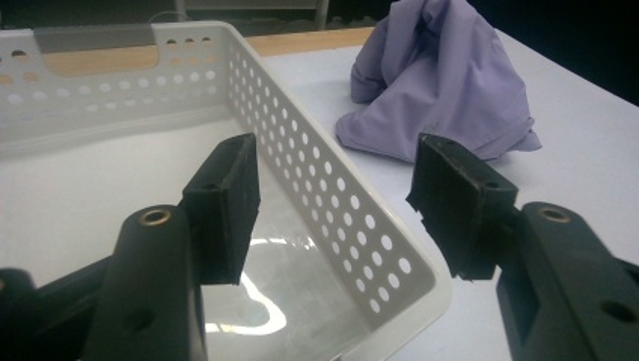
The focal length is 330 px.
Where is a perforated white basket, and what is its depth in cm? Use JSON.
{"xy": [109, 136], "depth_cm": 28.9}
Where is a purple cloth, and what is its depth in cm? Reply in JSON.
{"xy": [436, 77], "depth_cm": 29.3}
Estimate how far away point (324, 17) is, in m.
1.713
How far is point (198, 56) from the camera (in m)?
0.297
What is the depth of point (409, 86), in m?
0.297
